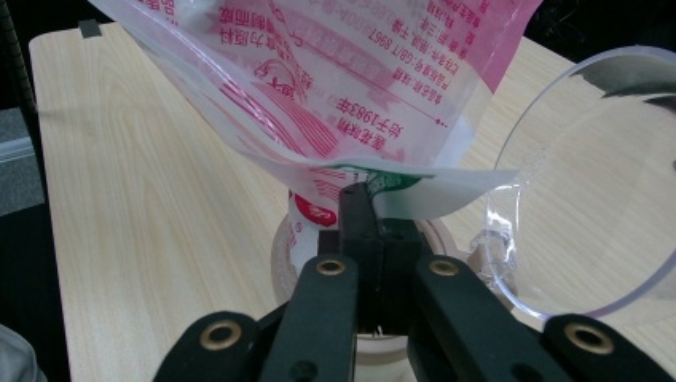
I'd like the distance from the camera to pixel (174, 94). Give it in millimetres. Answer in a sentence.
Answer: Measured from the camera, pixel (174, 94) is 363 millimetres away.
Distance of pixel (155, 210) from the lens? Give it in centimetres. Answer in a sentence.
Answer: From the viewpoint of this photo, pixel (155, 210) is 26.6 centimetres away.
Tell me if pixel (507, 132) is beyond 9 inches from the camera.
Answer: Yes.
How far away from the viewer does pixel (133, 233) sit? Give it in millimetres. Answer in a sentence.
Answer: Pixel (133, 233) appears at a camera distance of 252 millimetres.
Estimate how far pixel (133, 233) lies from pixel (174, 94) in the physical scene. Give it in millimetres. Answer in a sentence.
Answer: The direct distance between pixel (174, 94) and pixel (133, 233) works out to 174 millimetres.
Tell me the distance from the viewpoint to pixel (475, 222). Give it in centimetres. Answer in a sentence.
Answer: Pixel (475, 222) is at a depth of 27.5 centimetres.
